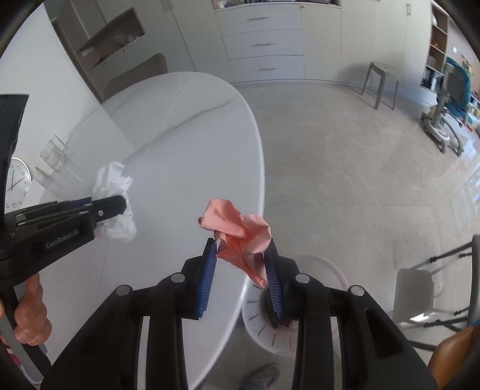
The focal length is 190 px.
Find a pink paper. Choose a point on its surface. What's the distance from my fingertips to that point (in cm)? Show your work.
Where the fingertips would meet: at (240, 248), depth ≈ 12.9 cm
Pink paper: at (244, 236), depth ≈ 11.5 cm
Ahead = object depth - fingertip depth = 11.5 - 12.9 = -1.4 cm
Right of the fingertips ≈ 0.2 cm
Down from the fingertips ≈ -1.2 cm
Distance = sqrt(ahead^2 + right^2 + down^2) = sqrt((-1.4)^2 + 0.2^2 + (-1.2)^2) = 1.9 cm
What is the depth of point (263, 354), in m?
0.664
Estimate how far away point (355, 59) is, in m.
1.222
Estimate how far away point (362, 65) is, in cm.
124.9
